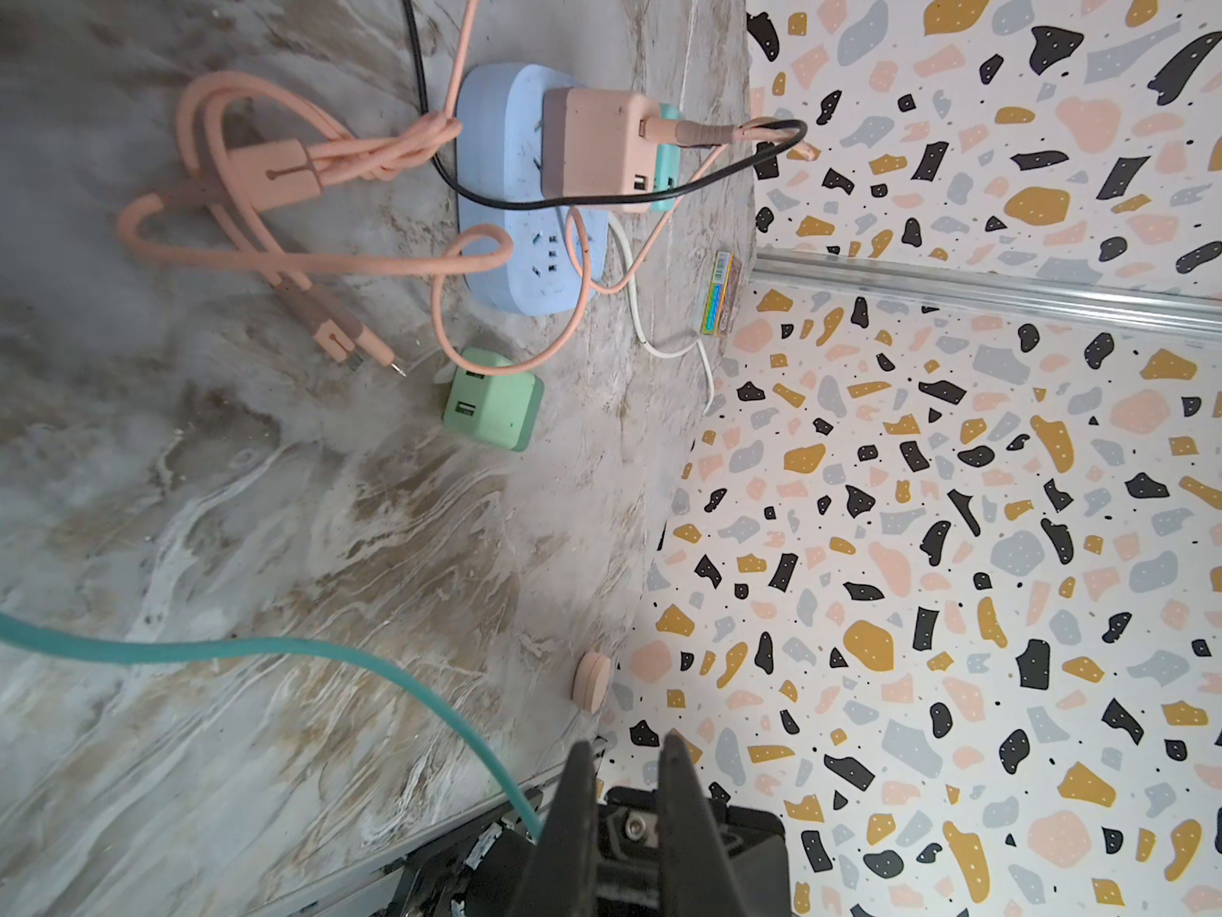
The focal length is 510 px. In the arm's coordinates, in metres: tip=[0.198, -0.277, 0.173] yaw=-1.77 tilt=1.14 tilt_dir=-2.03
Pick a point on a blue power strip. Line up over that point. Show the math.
Blue power strip: pixel (500, 100)
Going straight down, the gripper lands at: (119, 503)
Error right in the image ≈ 0.173 m
Error up in the image ≈ 0.074 m
Image right, in the arm's axes = (cos(yaw), sin(yaw)) = (cos(-1.77), sin(-1.77)) = (-0.198, -0.980)
Image up, in the arm's axes = (-sin(yaw), cos(yaw)) = (0.980, -0.198)
Move = error right × image right + error up × image up = 0.173 × (-0.198, -0.980) + 0.074 × (0.980, -0.198) = (0.038, -0.184) m
New position = tip + move = (0.198, -0.277) + (0.038, -0.184) = (0.236, -0.461) m
Length of the move = √(0.038² + (-0.184)²) = 0.188 m
Already lined up (within 0.02 m)? 0.188 ≥ 0.02, so no
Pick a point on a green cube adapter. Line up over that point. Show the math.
Green cube adapter: pixel (490, 412)
Going straight down, the gripper lands at: (119, 503)
Error right in the image ≈ 0.128 m
Error up in the image ≈ -0.041 m (measured parallel to the ground, though from here the point appears above the landing spot)
Image right, in the arm's axes = (cos(yaw), sin(yaw)) = (cos(-1.77), sin(-1.77)) = (-0.198, -0.980)
Image up, in the arm's axes = (-sin(yaw), cos(yaw)) = (0.980, -0.198)
Move = error right × image right + error up × image up = 0.128 × (-0.198, -0.980) + (-0.041) × (0.980, -0.198) = (-0.066, -0.117) m
New position = tip + move = (0.198, -0.277) + (-0.066, -0.117) = (0.132, -0.394) m
Length of the move = √((-0.066)² + (-0.117)²) = 0.134 m
Already lined up (within 0.02 m)? 0.134 ≥ 0.02, so no
